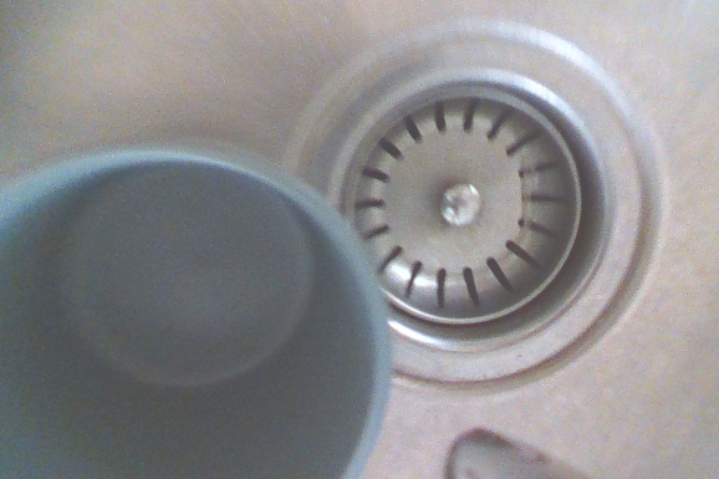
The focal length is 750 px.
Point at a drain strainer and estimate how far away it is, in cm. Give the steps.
Position in the image: (462, 208)
Opposite edges: (419, 106), (519, 307)
Size in pixels = √((519 − 419)² + (307 − 106)²) = 225 px
Actual size ≈ 7.6 cm
Distance from the camera = focal length × actual size ÷ size in pixels = 750 × 7.6 ÷ 225 = 25.3 cm
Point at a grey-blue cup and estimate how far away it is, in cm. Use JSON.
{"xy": [174, 331], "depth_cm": 24.1}
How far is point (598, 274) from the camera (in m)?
0.255
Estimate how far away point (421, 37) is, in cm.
23.1
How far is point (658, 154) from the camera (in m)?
0.247
